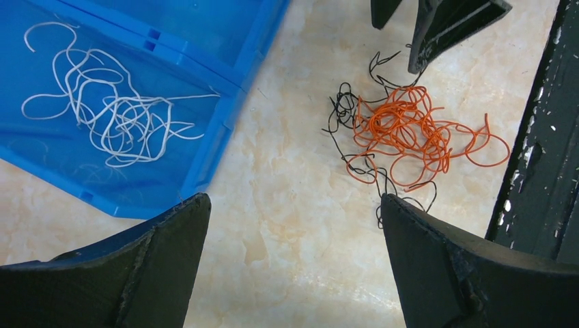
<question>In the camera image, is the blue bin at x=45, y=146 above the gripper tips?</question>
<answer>Yes.</answer>
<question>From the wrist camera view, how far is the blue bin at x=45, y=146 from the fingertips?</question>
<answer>~311 millimeters.</answer>
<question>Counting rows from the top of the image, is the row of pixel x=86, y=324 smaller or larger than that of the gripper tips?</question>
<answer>Larger.</answer>
